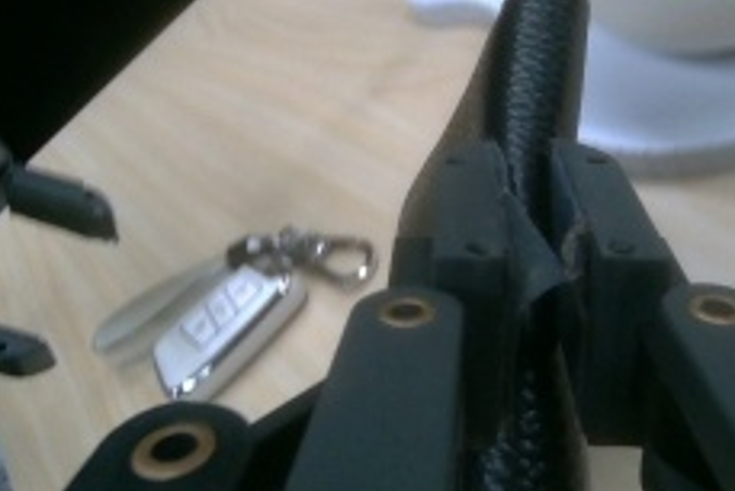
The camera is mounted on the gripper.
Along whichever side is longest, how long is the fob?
That's around 0.060 m.
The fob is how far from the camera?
Estimated at 0.279 m.
